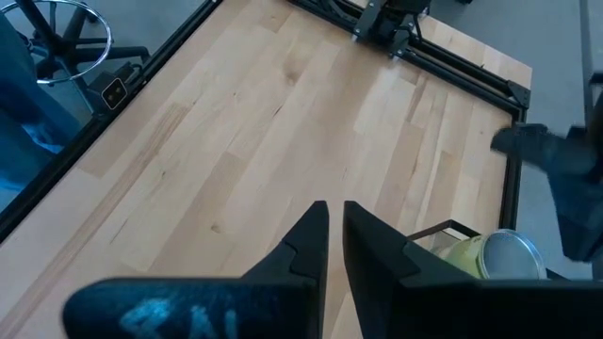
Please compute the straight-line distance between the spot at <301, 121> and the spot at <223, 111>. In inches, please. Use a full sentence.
The distance of the spot at <301, 121> from the spot at <223, 111> is about 5.8 in.

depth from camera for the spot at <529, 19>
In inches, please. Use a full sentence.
Relative to the camera, the spot at <529, 19> sits at a depth of 95.8 in.

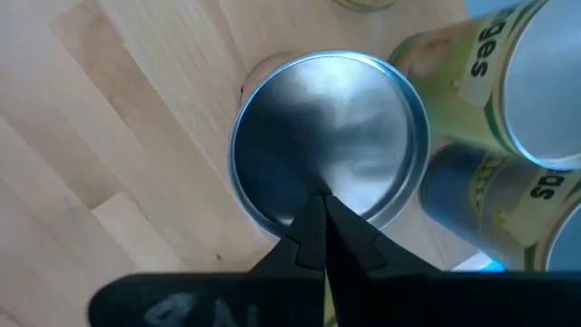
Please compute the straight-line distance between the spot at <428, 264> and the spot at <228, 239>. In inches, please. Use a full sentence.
The distance of the spot at <428, 264> from the spot at <228, 239> is about 13.0 in.

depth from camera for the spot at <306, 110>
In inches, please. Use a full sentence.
Relative to the camera, the spot at <306, 110> sits at a depth of 4.3 in.

